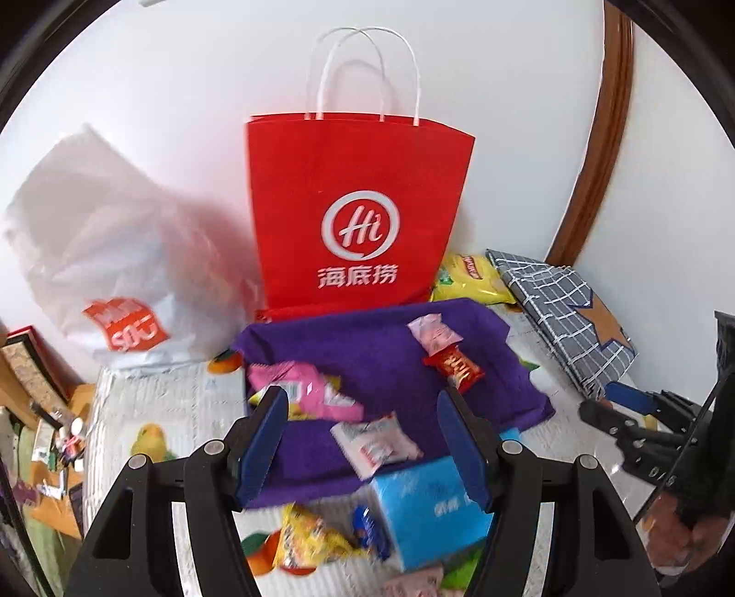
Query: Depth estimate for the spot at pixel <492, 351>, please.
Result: 36.6 centimeters
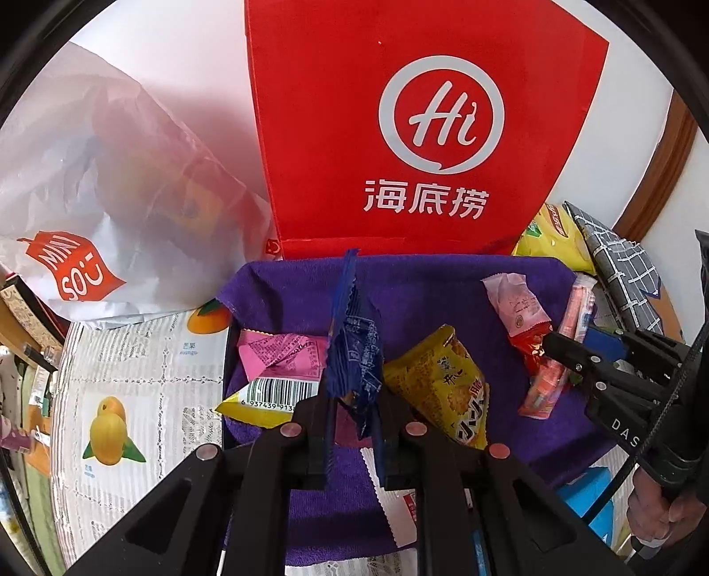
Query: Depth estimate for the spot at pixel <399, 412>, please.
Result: 8.6 centimeters
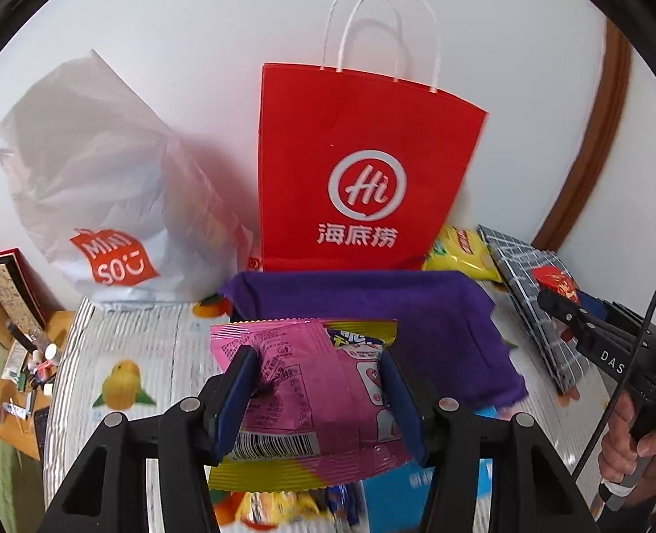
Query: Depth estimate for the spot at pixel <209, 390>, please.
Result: 7.6 centimeters
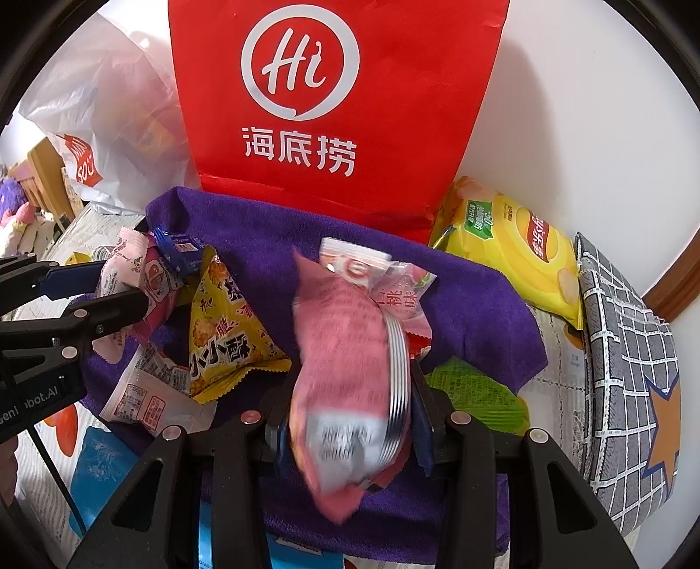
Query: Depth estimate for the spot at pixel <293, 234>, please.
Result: 21.8 centimeters
